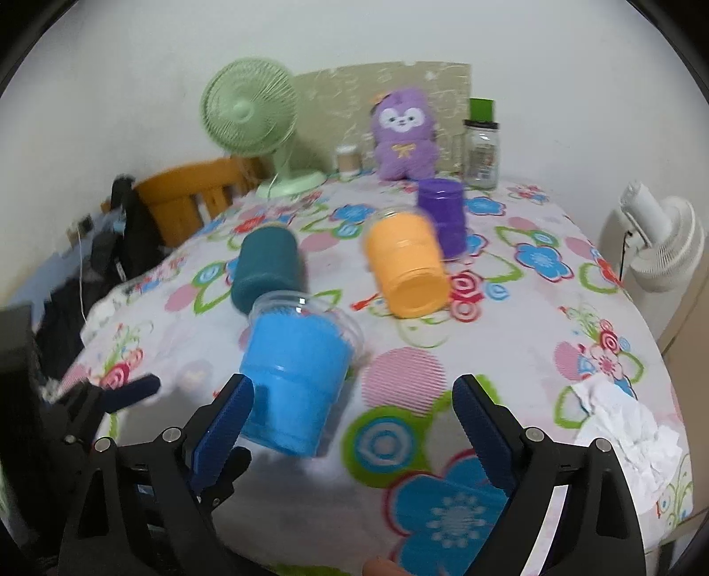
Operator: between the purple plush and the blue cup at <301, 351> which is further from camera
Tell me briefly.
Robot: Farther: the purple plush
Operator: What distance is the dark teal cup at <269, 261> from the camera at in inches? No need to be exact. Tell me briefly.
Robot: Close to 9 inches.
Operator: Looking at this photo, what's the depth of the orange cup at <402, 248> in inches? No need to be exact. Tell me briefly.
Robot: Maybe 8 inches.
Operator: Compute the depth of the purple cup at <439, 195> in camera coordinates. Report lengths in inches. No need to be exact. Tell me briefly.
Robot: Depth: 10 inches.
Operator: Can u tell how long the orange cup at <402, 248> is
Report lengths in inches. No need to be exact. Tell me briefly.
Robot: close to 4 inches
